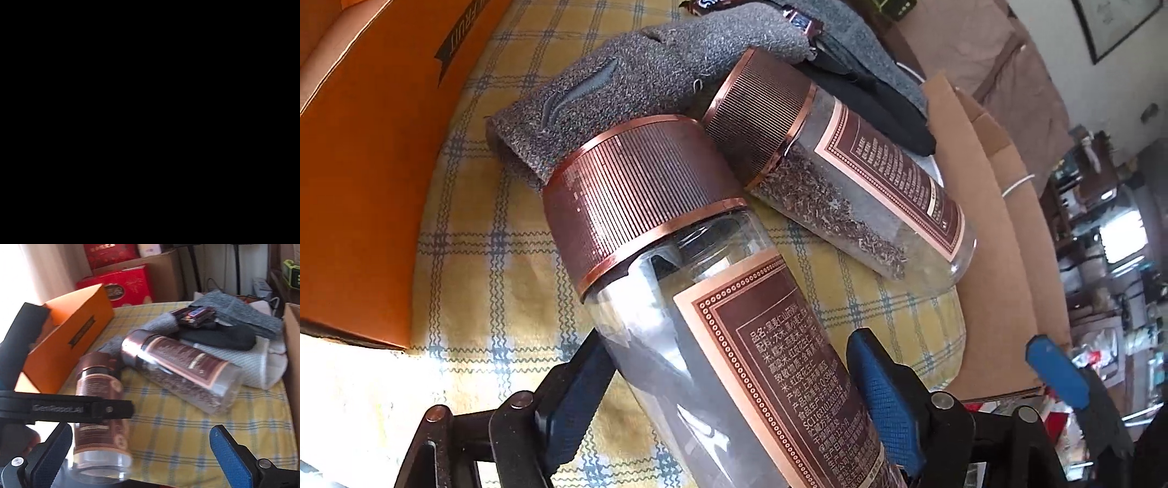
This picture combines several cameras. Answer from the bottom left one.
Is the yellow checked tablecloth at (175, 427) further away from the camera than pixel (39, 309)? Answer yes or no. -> Yes
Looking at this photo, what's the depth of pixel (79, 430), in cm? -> ~13.7 cm
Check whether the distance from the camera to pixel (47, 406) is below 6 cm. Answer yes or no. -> No
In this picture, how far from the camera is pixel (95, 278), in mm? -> ~675 mm
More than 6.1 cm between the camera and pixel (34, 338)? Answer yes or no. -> Yes
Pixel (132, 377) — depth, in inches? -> ~11.5 in
